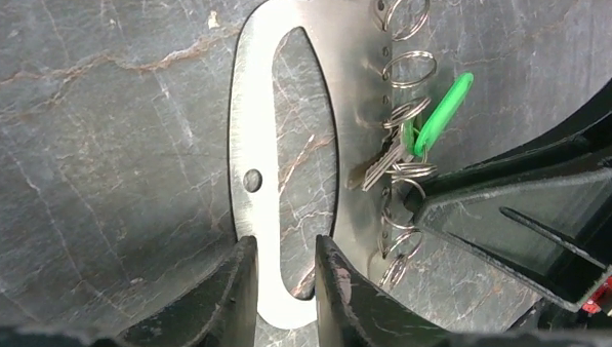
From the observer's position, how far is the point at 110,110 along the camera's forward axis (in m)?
0.119

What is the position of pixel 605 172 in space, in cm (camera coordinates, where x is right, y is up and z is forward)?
(11.7, 0.0, 17.7)

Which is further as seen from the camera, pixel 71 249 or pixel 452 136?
pixel 452 136

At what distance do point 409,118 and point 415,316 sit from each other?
0.430ft

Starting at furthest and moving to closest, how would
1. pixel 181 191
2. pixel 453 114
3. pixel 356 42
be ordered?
pixel 453 114 > pixel 356 42 > pixel 181 191

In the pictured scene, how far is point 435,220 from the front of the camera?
0.638 ft

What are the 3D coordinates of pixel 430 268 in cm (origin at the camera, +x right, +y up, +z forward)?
(6.7, -5.1, 24.0)

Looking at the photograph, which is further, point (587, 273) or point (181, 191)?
point (587, 273)

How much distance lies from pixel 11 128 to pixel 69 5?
0.034 meters

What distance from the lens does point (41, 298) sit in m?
0.111

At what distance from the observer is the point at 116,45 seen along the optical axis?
11.9 centimetres

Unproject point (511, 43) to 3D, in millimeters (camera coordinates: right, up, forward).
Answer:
(124, 78, 274)

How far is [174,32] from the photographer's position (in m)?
0.130

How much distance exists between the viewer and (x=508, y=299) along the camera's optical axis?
1.039 ft

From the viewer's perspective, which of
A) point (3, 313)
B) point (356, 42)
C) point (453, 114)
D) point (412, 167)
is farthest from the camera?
point (453, 114)

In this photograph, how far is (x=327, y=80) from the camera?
0.565 feet

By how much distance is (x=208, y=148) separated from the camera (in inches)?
5.55

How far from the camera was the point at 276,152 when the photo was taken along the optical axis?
0.524 ft

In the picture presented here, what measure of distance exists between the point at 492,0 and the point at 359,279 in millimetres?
212

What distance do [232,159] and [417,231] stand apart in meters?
0.118

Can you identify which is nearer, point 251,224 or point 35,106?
point 35,106

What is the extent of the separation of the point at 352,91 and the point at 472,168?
2.77 inches
